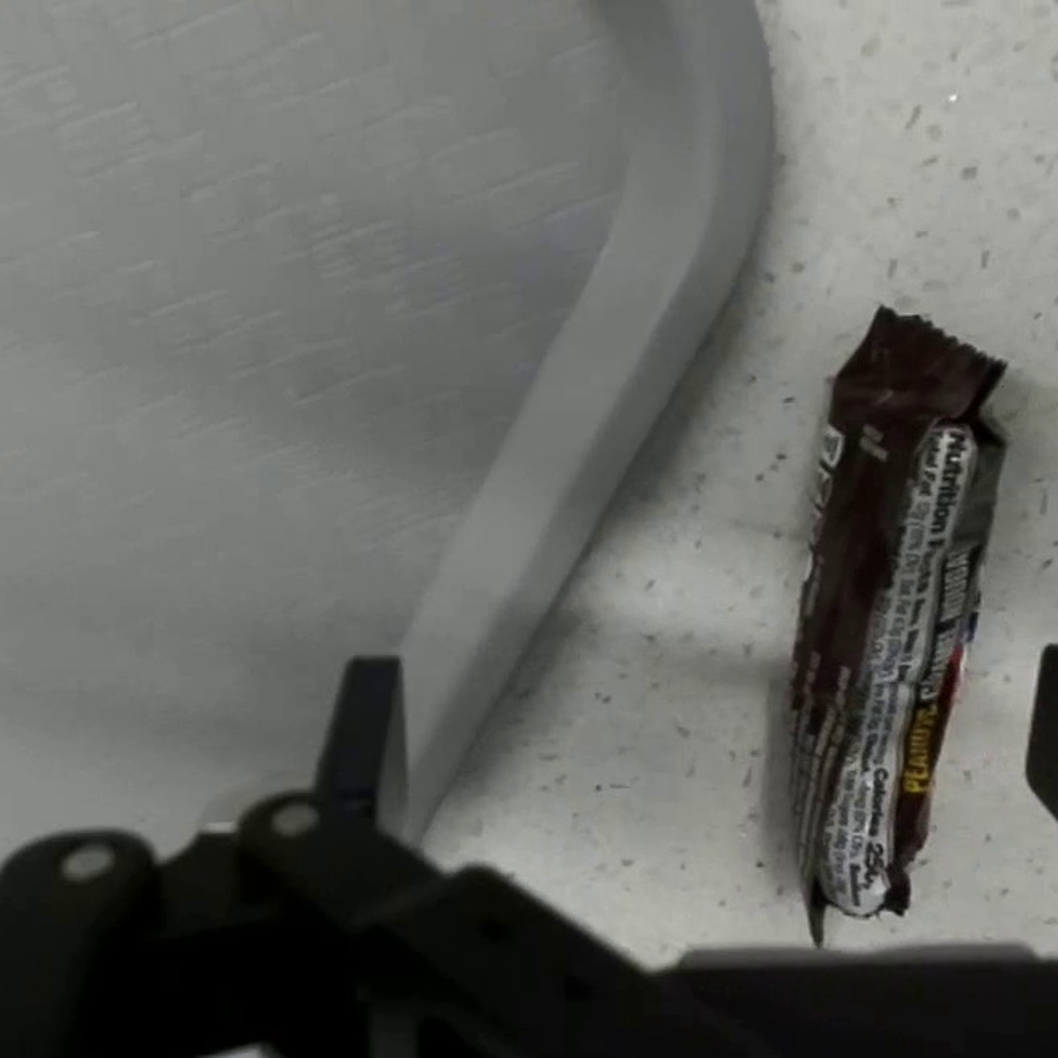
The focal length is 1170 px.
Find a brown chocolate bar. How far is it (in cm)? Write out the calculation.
Location: (912, 443)
Edges: (799, 617), (966, 641)
Size in pixels = sqrt((966 - 799)**2 + (641 - 617)**2) = 169 px
True size ~ 3.2 cm
Distance from the camera = focal length * true size / size in pixels = 1170 * 3.2 / 169 = 22.2 cm
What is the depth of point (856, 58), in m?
0.200
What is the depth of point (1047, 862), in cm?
28.3
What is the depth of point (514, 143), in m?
0.203
